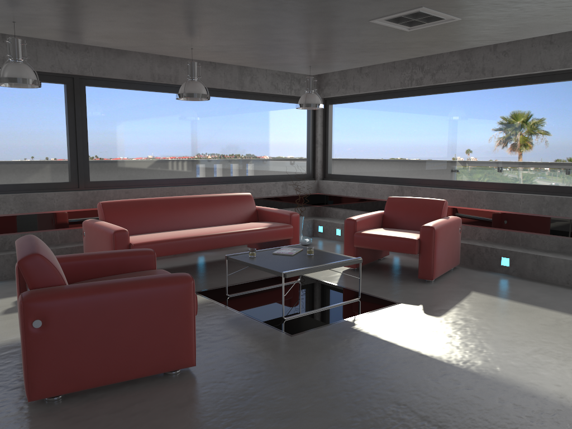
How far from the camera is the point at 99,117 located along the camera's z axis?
6.70m

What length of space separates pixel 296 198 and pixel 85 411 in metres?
6.35

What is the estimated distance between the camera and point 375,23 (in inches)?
177

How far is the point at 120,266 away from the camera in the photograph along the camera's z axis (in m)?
4.01

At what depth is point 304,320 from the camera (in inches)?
174

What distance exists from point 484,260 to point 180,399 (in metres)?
4.63

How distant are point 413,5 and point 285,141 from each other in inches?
196

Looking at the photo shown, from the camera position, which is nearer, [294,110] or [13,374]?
[13,374]

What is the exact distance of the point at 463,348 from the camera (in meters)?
3.79

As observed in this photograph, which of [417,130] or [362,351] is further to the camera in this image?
[417,130]

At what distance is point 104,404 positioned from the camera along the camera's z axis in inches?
116

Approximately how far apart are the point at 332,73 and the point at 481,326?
18.5 ft

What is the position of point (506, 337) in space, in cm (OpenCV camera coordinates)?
(179, 100, 401)

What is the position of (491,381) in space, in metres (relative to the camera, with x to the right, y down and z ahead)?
(1.35, 1.09, 3.25)

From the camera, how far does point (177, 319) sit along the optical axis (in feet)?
10.6

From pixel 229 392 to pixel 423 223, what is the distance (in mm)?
4051

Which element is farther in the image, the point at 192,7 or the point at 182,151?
the point at 182,151

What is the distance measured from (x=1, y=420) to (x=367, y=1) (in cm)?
372

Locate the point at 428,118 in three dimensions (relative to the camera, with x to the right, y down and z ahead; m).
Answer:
(2.14, -1.44, 7.47)

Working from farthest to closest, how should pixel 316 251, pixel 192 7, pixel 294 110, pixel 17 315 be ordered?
pixel 294 110 > pixel 316 251 > pixel 17 315 > pixel 192 7

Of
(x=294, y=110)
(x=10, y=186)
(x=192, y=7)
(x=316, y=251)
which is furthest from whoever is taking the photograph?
(x=294, y=110)

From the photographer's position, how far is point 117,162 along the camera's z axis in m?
6.92

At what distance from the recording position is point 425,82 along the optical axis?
7232 mm
